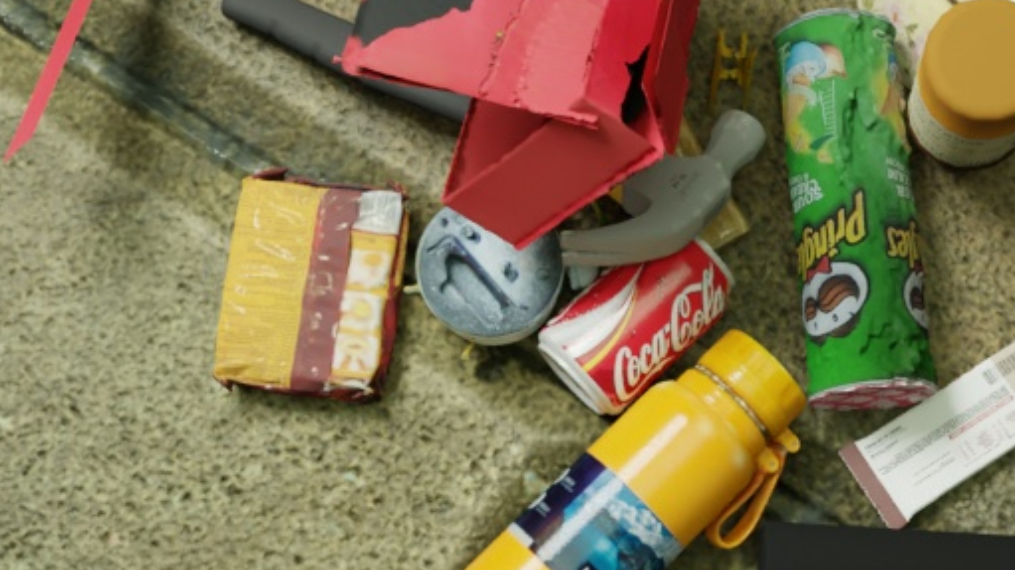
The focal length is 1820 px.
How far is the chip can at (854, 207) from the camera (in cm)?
103.1
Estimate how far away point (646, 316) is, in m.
0.988
